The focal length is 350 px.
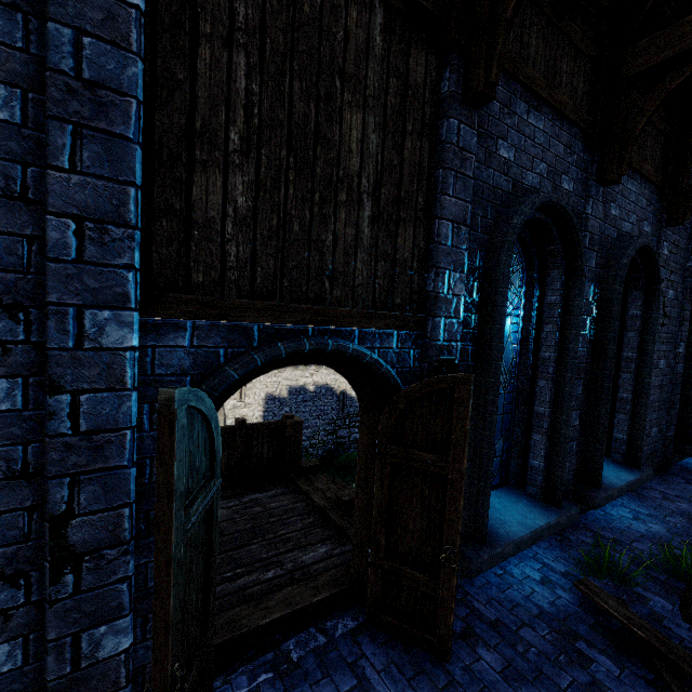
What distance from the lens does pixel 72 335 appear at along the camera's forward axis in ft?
6.35

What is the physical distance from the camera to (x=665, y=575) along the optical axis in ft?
14.8

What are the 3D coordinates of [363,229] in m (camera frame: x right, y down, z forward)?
(0.16, -1.04, 3.09)

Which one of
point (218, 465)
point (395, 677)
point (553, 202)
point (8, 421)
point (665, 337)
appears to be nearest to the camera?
point (8, 421)

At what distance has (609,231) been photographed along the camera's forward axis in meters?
5.57

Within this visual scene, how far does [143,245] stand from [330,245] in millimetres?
1381

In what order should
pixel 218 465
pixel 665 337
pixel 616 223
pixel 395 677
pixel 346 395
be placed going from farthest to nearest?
pixel 346 395, pixel 665 337, pixel 616 223, pixel 395 677, pixel 218 465

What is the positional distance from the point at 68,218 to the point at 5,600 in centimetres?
215

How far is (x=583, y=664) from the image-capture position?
3240mm

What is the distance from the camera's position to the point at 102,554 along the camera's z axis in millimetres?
2102

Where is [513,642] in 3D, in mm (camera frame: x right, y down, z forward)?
(1653, 2937, 3424)

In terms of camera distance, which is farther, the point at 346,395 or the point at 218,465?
the point at 346,395

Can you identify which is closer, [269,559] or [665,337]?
[269,559]

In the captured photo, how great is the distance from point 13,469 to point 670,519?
8793 millimetres

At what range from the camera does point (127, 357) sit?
208cm

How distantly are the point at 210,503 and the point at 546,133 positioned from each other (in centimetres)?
551

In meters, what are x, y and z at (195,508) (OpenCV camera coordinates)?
(-0.92, 0.99, 2.11)

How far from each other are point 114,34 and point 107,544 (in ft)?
9.69

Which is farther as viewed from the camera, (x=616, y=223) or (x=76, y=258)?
(x=616, y=223)

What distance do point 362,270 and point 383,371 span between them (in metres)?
0.94

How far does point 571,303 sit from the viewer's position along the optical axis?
475 cm

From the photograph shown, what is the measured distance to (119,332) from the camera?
205 centimetres

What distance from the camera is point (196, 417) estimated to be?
2.13 m
